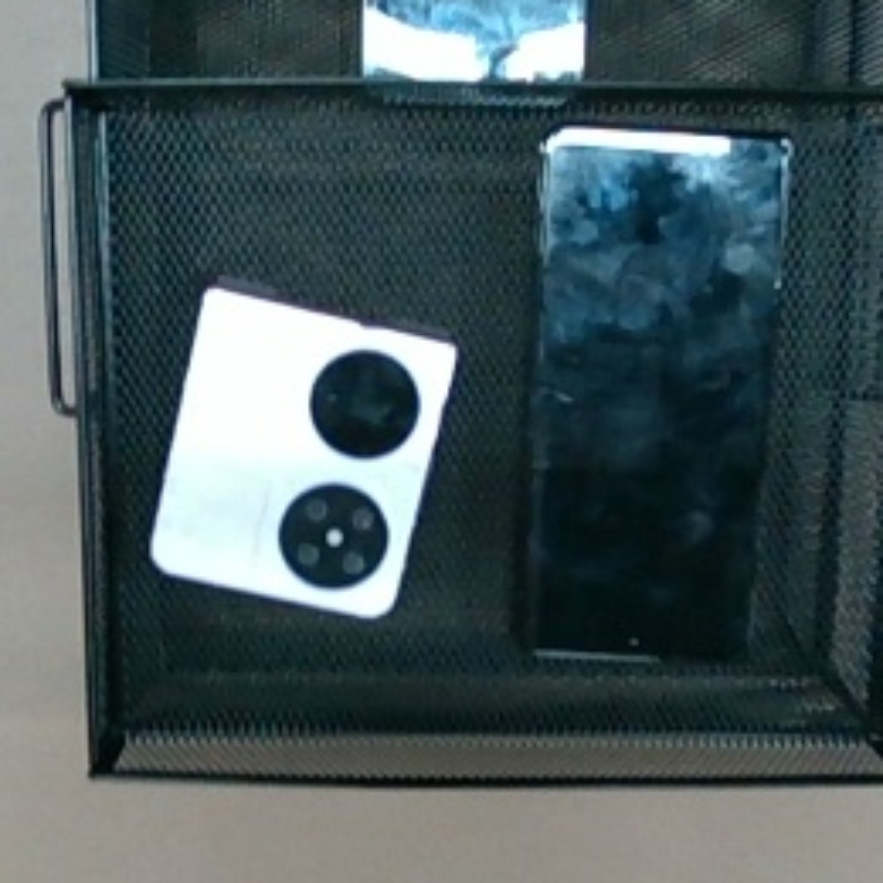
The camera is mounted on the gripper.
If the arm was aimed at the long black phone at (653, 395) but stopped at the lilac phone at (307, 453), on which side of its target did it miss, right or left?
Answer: left
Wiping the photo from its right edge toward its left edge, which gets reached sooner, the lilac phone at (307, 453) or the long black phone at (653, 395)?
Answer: the long black phone
